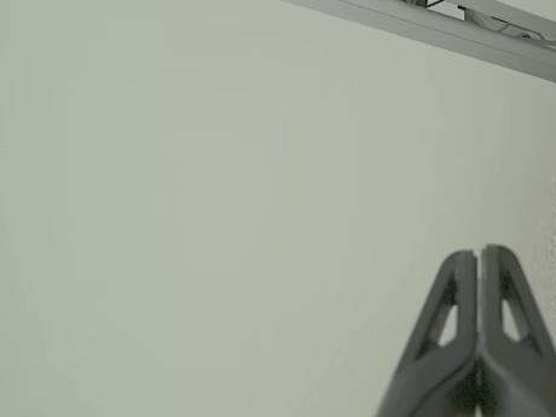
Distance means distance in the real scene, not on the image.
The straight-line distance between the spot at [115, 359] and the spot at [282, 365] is 0.23 meters.
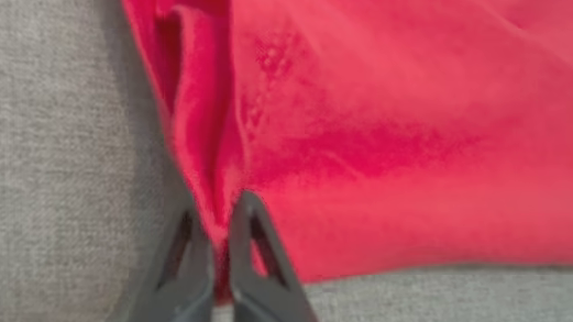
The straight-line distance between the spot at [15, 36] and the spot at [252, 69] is 0.05 meters.
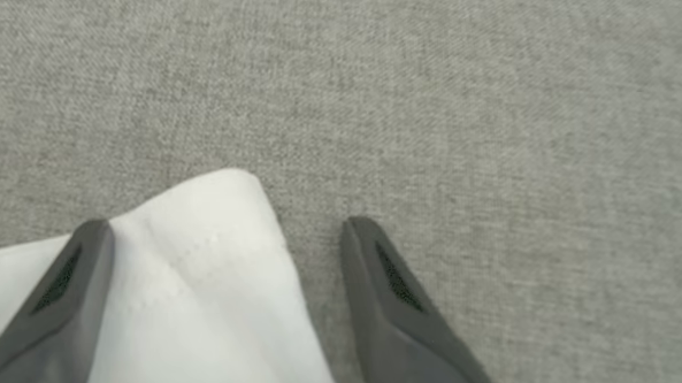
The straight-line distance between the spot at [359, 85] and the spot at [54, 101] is 0.07 meters.
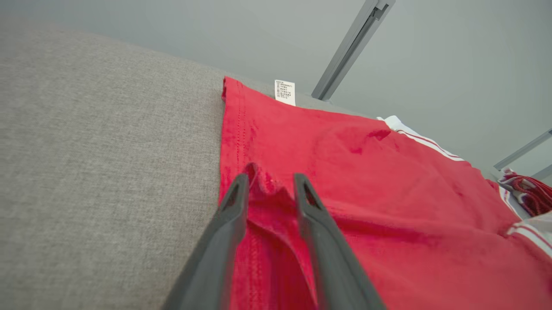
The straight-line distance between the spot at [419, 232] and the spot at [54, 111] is 0.26 meters.
